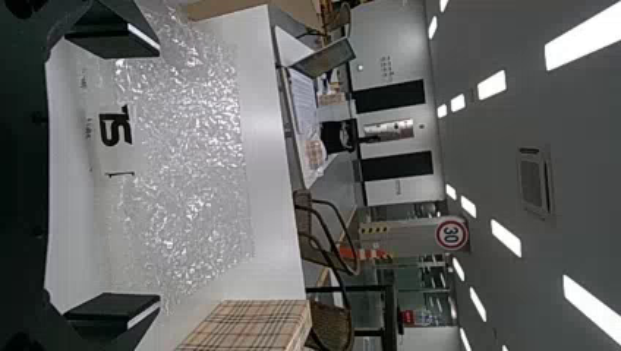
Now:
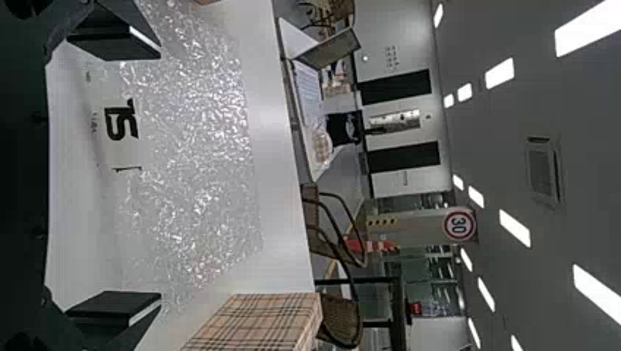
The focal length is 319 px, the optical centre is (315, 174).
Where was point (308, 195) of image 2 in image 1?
[301, 202]
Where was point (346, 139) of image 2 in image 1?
[340, 147]
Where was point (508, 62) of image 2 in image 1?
[500, 74]
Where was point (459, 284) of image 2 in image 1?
[451, 294]
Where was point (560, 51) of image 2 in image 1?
[550, 65]
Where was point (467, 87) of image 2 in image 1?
[461, 97]
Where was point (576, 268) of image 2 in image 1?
[566, 278]
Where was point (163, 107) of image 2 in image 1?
[157, 114]
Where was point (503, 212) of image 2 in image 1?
[494, 222]
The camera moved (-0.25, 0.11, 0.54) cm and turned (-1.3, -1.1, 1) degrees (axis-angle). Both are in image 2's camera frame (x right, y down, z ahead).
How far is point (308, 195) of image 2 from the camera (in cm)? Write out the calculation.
Match in image 1: (301, 202)
Lens distortion: small
Without the rotation = (301, 202) rotated by (1.3, 1.1, -1) degrees = (308, 195)
Parallax in x = 308 − 308 = 0 px, too small to triangulate
Depth by eye ≈ 205.9 cm
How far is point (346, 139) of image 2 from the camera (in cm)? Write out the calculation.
Match in image 1: (340, 147)
Lens distortion: small
Without the rotation = (340, 147) rotated by (1.3, 1.1, -1) degrees = (346, 139)
Parallax in x = 346 − 346 = 0 px, too small to triangulate
Depth by eye ≈ 164.3 cm
